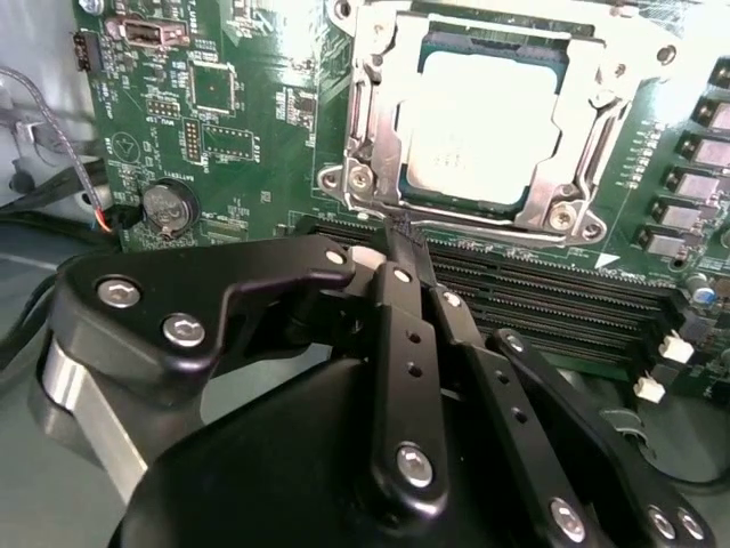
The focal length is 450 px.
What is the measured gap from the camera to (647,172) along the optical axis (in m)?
0.142

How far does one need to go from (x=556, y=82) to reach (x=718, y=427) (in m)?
0.147

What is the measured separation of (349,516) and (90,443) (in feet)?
0.149

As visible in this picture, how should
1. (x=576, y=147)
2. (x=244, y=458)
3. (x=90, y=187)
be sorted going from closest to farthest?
(x=244, y=458)
(x=576, y=147)
(x=90, y=187)

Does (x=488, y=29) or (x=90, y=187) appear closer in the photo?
(x=488, y=29)

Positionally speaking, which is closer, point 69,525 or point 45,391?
point 45,391

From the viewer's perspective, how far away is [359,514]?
6.2 cm

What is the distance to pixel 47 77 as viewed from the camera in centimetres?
18.5

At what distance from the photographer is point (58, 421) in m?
0.078

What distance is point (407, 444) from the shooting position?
6.7cm

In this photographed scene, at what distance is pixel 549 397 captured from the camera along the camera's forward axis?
0.106m

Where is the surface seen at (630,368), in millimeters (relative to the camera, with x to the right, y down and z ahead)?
(104, 38, 175)

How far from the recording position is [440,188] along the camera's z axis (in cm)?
15.2

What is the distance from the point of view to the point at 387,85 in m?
0.140

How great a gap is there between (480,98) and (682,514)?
11.2cm

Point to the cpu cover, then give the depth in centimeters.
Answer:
(485,114), 13.7 centimeters

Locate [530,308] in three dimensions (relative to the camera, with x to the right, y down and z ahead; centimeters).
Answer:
(6.5, 1.5, 17.5)

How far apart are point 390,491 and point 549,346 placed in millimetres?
141
